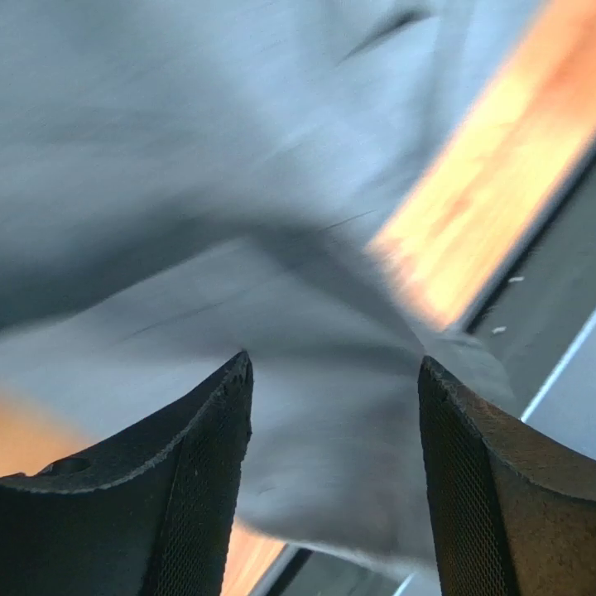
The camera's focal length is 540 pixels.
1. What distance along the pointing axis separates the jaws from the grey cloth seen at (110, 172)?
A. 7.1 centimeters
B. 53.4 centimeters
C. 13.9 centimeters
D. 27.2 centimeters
A
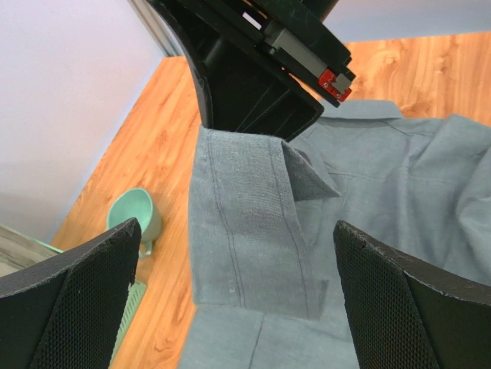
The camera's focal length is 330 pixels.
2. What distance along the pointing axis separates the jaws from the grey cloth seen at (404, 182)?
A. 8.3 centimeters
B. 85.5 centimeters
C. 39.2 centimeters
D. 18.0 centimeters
D
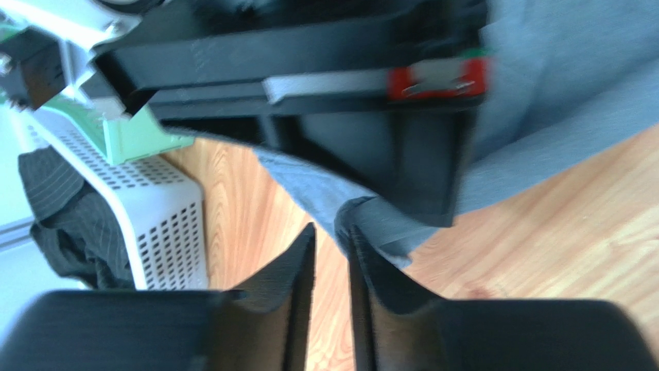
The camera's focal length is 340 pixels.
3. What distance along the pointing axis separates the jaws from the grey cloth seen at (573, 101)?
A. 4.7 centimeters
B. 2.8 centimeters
A
